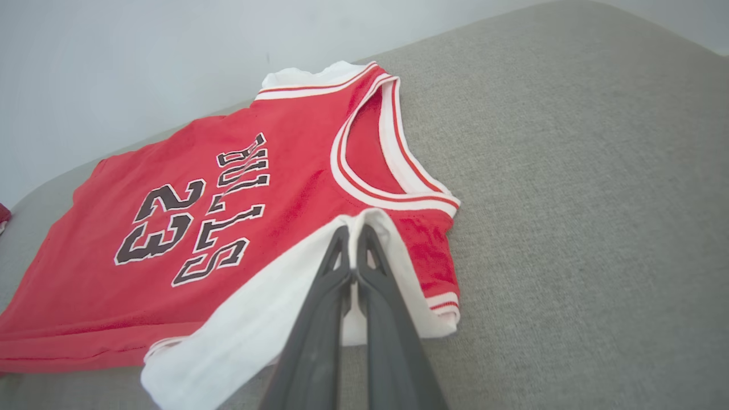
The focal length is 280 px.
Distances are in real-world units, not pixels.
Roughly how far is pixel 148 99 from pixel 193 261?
52.4 cm

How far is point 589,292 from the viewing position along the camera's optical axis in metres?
0.143

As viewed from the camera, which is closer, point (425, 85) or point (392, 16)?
point (425, 85)

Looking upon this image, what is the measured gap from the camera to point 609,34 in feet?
0.877

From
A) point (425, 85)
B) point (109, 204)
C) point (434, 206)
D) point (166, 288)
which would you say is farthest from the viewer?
point (109, 204)

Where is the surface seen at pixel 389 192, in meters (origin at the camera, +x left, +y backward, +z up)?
(-0.018, -0.201, 0.024)

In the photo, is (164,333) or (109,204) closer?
(164,333)

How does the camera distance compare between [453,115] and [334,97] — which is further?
[334,97]

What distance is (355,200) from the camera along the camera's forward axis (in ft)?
0.664

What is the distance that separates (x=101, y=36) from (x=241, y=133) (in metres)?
0.425

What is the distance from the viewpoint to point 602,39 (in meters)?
0.263

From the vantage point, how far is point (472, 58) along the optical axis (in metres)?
0.291

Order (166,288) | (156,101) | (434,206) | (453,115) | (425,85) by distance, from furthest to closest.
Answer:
1. (156,101)
2. (425,85)
3. (453,115)
4. (166,288)
5. (434,206)

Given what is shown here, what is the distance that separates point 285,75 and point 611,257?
36.4 cm

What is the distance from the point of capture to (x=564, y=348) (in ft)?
0.443

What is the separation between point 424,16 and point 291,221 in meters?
0.465

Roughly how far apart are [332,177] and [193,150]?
0.202m

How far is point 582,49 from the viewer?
10.09 inches

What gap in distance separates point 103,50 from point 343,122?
0.543 m

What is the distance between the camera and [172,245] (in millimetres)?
235

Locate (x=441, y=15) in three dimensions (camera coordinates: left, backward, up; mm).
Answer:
(-130, -469, 360)

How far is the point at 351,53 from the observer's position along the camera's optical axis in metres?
0.507

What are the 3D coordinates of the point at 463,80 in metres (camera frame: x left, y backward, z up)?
(-0.096, -0.267, 0.141)
